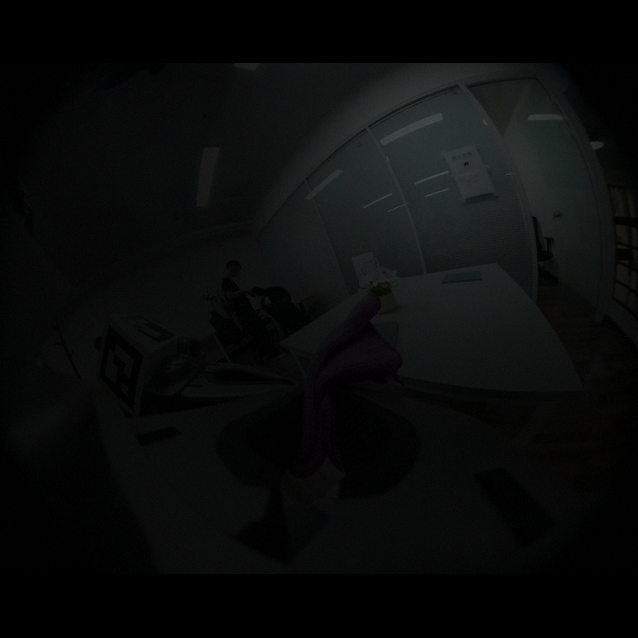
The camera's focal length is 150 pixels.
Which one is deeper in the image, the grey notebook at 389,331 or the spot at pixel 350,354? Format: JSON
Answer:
{"estimate": "grey notebook at 389,331"}
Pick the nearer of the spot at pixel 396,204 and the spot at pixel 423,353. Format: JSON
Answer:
{"estimate": "spot at pixel 423,353"}
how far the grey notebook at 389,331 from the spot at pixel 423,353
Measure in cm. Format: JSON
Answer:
{"estimate_cm": 15.1}
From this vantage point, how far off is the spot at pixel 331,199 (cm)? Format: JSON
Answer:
{"estimate_cm": 169.9}
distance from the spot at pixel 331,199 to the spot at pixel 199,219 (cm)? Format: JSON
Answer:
{"estimate_cm": 318.6}
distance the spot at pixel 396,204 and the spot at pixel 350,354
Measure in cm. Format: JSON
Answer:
{"estimate_cm": 175.7}
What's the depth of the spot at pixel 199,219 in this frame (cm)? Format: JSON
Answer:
{"estimate_cm": 259.9}
